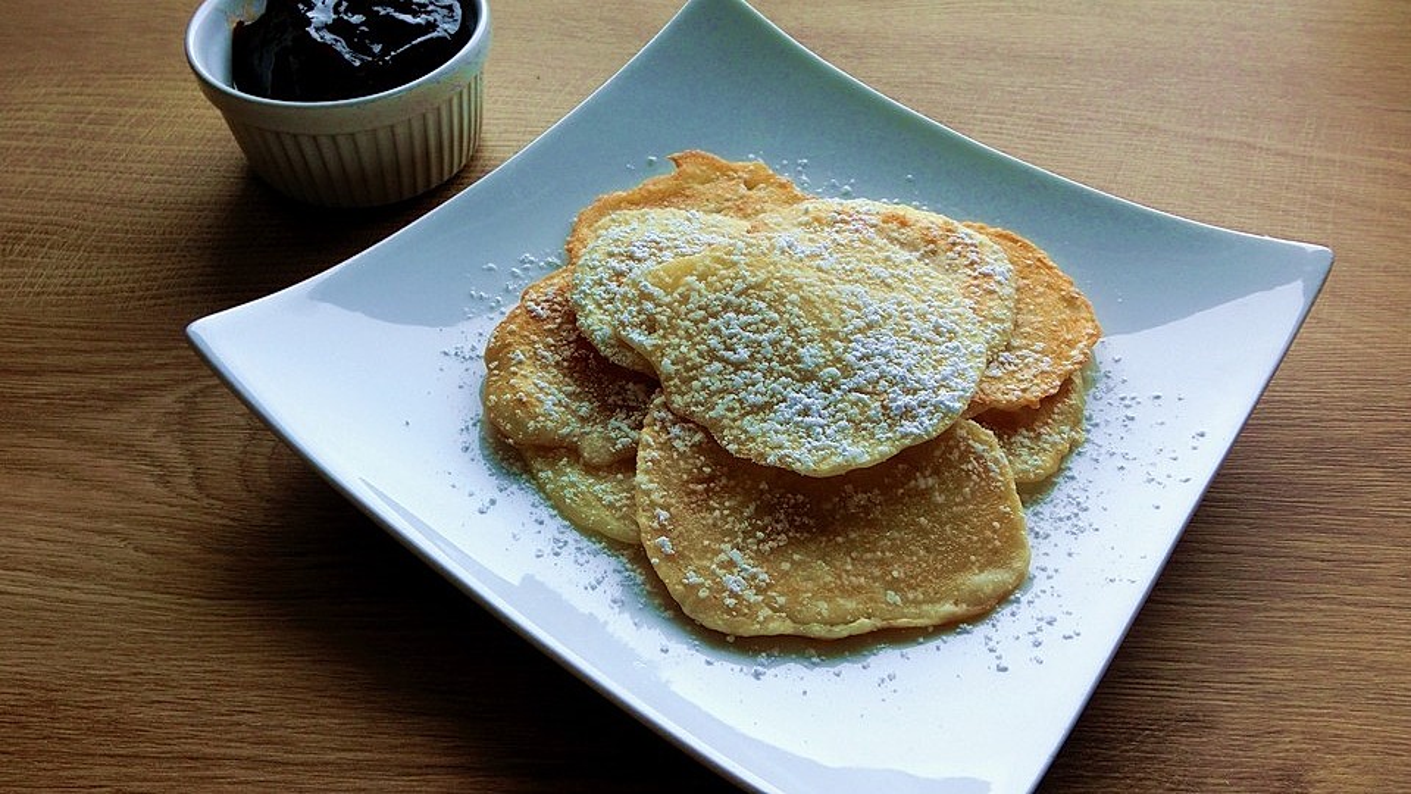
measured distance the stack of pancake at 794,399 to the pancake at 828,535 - 3 cm
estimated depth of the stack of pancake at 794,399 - 47 cm
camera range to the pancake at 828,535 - 47 cm
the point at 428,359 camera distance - 52 cm
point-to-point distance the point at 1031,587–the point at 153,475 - 22 cm
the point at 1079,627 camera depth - 46 cm
